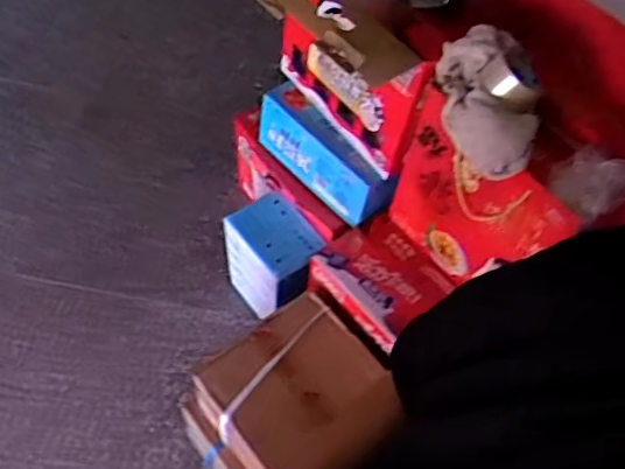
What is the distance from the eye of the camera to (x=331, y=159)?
4.301ft

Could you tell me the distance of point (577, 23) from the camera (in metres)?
1.105

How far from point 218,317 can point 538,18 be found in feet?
3.273

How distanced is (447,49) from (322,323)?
0.566m

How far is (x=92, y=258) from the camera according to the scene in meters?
1.685

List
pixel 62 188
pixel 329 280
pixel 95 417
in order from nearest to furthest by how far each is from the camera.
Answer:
pixel 329 280 < pixel 95 417 < pixel 62 188

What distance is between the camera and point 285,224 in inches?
56.66

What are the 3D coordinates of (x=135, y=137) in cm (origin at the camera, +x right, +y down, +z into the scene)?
(-50.7, -28.0, 188.5)

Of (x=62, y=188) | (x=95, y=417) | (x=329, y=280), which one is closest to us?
(x=329, y=280)

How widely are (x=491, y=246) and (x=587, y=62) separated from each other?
0.360 m

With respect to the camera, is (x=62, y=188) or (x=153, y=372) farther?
(x=62, y=188)

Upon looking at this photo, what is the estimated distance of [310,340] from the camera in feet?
4.177

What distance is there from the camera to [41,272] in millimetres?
1644

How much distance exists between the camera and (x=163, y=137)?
1.901m

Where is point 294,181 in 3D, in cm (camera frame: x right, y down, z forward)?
(-3.9, -11.5, 142.3)

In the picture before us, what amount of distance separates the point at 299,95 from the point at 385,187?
264 mm

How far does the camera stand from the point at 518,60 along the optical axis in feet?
3.633

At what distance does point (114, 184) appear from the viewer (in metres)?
1.810

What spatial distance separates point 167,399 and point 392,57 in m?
0.922

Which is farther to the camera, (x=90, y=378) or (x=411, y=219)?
(x=90, y=378)

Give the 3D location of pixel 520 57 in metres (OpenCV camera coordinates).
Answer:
(0.352, -0.299, 1.111)

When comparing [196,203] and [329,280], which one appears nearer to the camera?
[329,280]

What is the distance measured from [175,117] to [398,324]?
100.8 centimetres
